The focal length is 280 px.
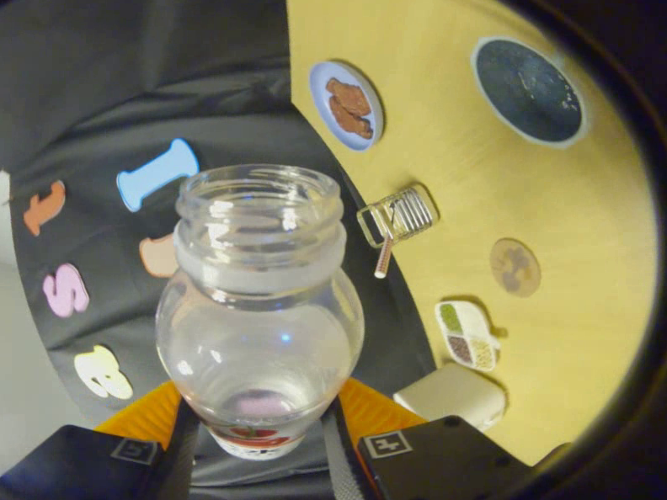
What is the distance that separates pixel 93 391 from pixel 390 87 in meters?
1.27

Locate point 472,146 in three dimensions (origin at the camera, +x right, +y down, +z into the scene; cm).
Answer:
(17.7, -14.0, 28.3)

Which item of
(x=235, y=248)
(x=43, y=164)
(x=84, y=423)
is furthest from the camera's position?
(x=43, y=164)

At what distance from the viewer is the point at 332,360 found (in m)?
0.08

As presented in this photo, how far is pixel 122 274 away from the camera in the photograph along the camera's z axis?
660mm

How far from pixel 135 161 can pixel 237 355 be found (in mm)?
977

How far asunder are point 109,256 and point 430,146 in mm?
918

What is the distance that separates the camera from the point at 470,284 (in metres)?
0.43

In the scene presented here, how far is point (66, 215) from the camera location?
2.139ft

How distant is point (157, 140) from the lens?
0.72m

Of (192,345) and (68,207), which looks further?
(68,207)

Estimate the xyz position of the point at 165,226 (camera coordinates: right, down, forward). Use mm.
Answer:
(-489, -86, 705)

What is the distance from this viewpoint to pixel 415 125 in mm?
356

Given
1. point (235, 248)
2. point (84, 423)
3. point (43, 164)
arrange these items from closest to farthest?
point (235, 248), point (84, 423), point (43, 164)

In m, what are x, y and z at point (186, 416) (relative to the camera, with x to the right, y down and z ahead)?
(-0.053, 0.077, 0.079)

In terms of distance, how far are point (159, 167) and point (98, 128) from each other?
424 mm

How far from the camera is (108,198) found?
27.19 inches

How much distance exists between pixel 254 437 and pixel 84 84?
1.24 meters

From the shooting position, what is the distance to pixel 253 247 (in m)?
0.06

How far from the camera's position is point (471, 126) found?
0.26 m

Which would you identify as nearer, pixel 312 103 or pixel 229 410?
pixel 229 410

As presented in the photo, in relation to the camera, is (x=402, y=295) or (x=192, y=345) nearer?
(x=192, y=345)

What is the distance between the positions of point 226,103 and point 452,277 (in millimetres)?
858
